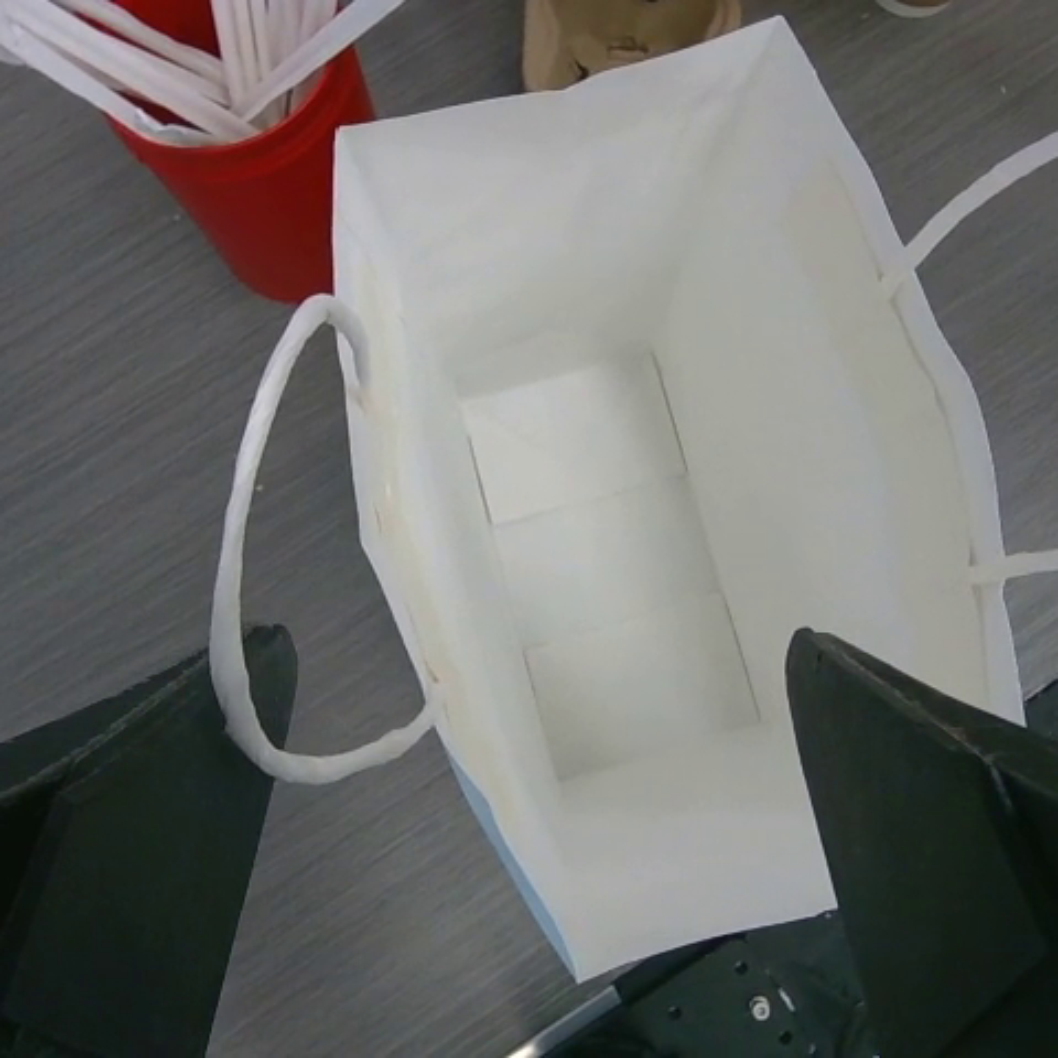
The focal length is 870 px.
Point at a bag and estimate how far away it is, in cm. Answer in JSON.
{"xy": [622, 287], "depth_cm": 36.4}
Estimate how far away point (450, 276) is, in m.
0.306
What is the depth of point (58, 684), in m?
0.449
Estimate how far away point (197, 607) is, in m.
0.455
